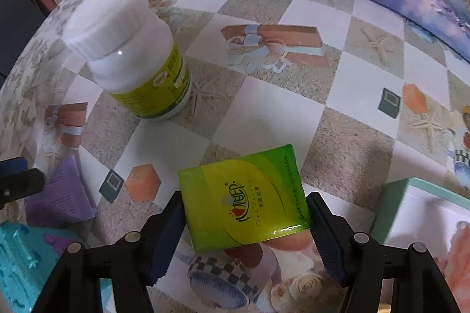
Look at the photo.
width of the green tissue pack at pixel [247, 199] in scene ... 6.1 cm
